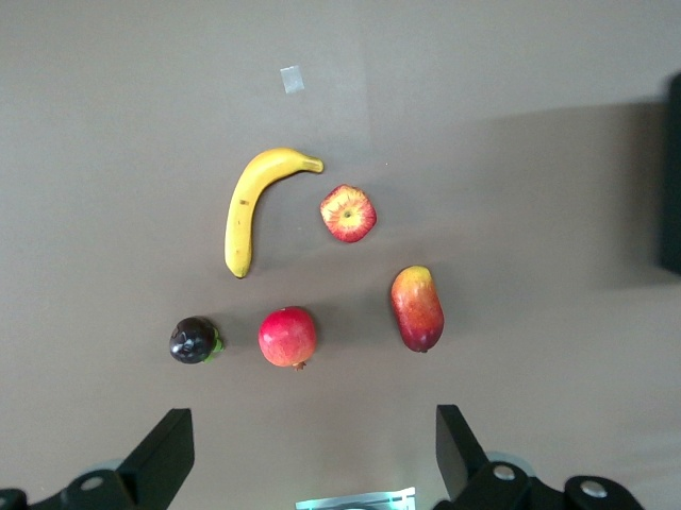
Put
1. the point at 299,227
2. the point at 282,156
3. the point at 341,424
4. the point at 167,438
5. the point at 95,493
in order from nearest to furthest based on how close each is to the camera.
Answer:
the point at 95,493 → the point at 167,438 → the point at 282,156 → the point at 299,227 → the point at 341,424

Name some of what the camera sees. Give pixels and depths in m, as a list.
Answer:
- banana [249, 208]: 0.527 m
- apple [349, 213]: 0.501 m

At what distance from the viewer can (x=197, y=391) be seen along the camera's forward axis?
0.619 metres

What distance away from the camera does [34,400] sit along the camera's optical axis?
613 mm

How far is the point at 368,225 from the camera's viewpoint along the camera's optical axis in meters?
0.511

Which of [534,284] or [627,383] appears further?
[627,383]

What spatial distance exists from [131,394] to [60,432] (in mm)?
132

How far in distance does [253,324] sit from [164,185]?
0.743ft

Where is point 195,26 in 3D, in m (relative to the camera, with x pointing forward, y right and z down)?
(0.500, -0.182, -0.286)

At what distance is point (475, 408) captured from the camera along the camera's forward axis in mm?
641

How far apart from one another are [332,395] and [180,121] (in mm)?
442

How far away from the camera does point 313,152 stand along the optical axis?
54.0 cm

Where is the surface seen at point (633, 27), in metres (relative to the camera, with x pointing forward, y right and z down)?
(0.516, 0.365, -0.293)

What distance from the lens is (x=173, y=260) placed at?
0.569 m

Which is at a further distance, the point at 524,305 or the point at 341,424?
the point at 341,424

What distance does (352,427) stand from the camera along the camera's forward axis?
0.643 meters

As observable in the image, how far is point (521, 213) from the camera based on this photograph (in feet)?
1.861

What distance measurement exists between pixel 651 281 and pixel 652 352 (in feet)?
0.384
